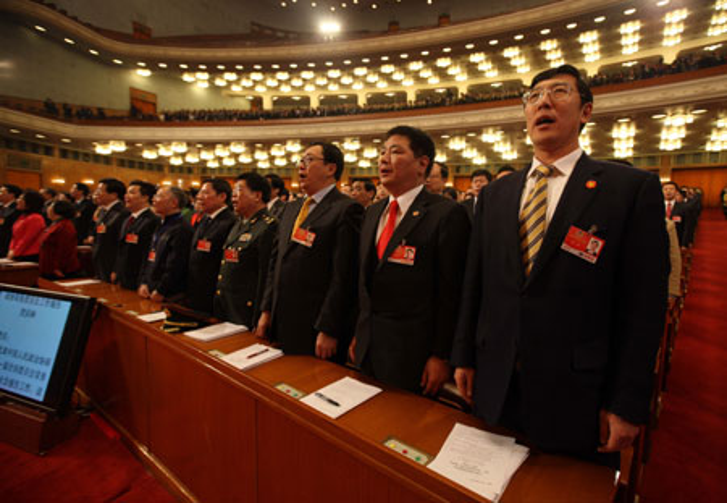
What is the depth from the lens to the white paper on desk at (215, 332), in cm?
164.7
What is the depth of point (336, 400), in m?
1.119
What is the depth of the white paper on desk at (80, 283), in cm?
263.5
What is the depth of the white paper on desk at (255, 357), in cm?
139.6
